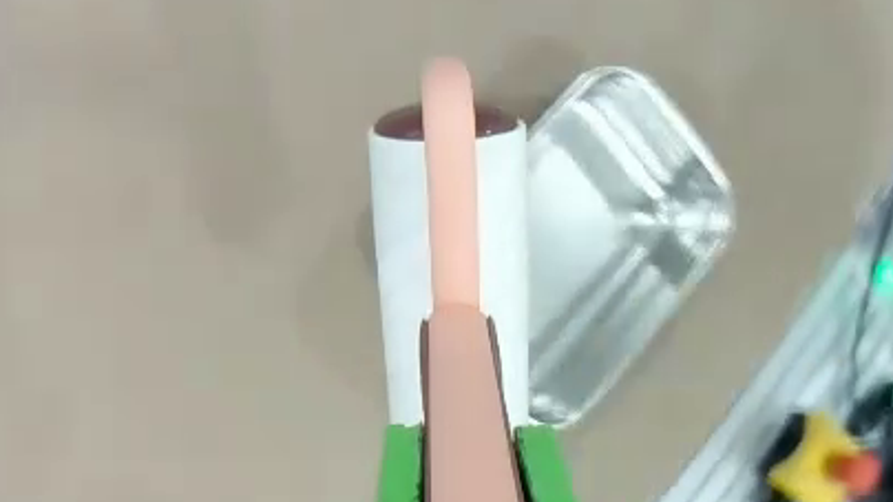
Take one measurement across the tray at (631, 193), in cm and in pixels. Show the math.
Actual span: about 16.0 cm
Edges: (631, 69), (631, 361)
Apparent span = 361 - 69 = 292 px
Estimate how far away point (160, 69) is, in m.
0.39
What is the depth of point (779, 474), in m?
0.70
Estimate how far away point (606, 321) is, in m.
0.47
